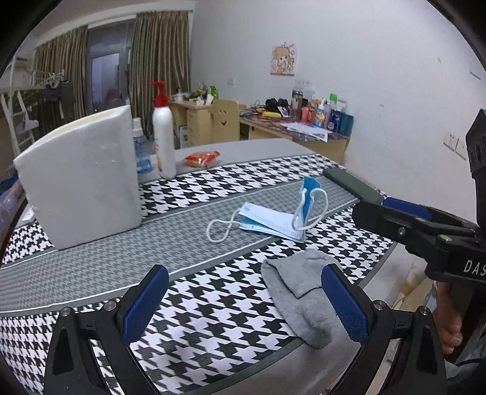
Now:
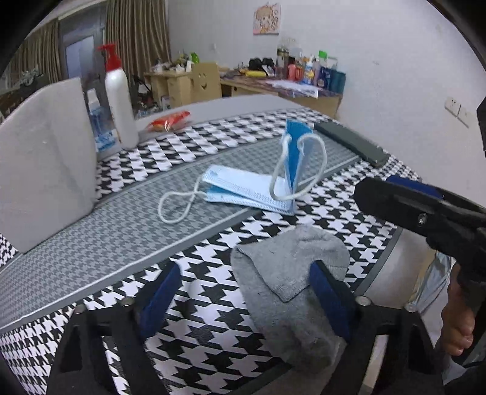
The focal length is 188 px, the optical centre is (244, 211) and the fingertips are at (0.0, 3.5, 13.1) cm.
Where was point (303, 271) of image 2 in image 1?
[311, 277]
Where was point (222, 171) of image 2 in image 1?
[253, 207]
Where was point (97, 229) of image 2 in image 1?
[148, 241]
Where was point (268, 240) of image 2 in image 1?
[286, 258]
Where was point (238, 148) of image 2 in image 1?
[261, 189]
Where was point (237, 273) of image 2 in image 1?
[265, 278]
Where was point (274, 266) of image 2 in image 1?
[291, 274]
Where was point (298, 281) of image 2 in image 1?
[307, 284]
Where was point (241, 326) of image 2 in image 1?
[267, 314]
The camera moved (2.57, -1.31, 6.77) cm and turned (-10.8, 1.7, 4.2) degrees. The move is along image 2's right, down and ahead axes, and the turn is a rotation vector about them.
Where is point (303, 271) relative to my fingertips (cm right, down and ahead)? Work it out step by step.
Match in image 1: (311, 277)
Lens distortion: too large to triangulate
Depth by eye ≈ 13.0 cm
Right of the camera ≈ 4.4 cm
Down from the camera ≈ 4.4 cm
Offset = (right, down, depth) - fingertips = (4.4, 4.4, 13.0) - (0.0, 3.5, 13.1) = (4.4, 0.9, -0.1) cm
Between the fingers? maybe
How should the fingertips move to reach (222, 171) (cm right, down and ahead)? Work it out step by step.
Match in image 1: (253, 207)
Lens distortion: small
Corrected for the turn = (253, 207) rotated by (10.8, -1.7, -4.2) degrees = (246, 171)
Shift in x = 246 - 222 = 24 px
Pixels from centre = 246 - 244 = 2 px
Depth = (focal length * move right - pixels from centre * move ahead) / shift = (188 * 2.57 - 2 * 6.77) / 24 = (483.16 - 13.54) / 24 = 469.62 / 24 = 19.6 cm
Right of the camera = (x - centre x) * depth / focal length = (222 - 244) * 19.6 / 188 = -2.3 cm
Down from the camera = (y - centre y) * depth / focal length = (171 - 211) * 19.6 / 188 = -4.2 cm
Offset = (right, down, depth) - fingertips = (-2.3, -4.2, 19.6) - (0.0, 3.5, 13.1) = (-2.3, -7.7, 6.5) cm
Between the fingers? no
